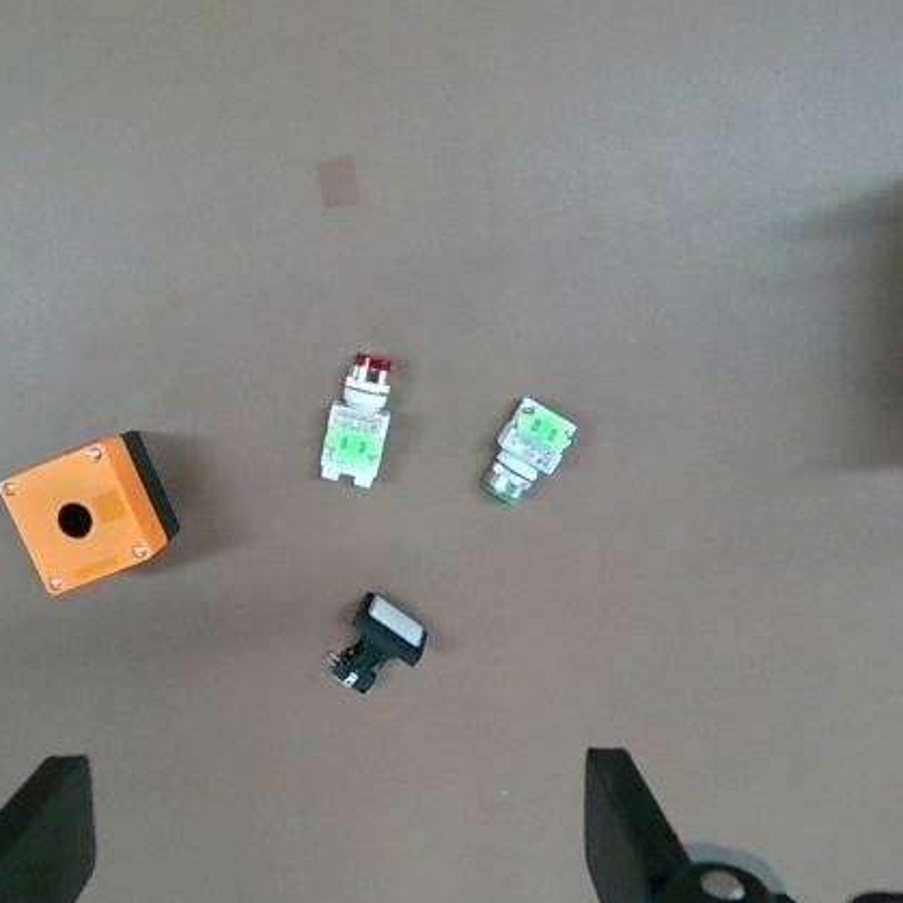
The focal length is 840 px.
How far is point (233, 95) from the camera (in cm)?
51.9
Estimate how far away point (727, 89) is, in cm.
51.1
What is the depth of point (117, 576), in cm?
57.5
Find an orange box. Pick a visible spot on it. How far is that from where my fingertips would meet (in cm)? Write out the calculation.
Where the fingertips would meet: at (344, 771), depth ≈ 16.4 cm
Orange box: at (91, 511), depth ≈ 50.1 cm
Ahead = object depth - fingertip depth = 50.1 - 16.4 = 33.7 cm
Right of the fingertips ≈ -17.3 cm
Down from the fingertips ≈ -2.8 cm
Total distance = √(ahead² + right² + down²) = √(33.7² + (-17.3)² + (-2.8)²) = 38.0 cm
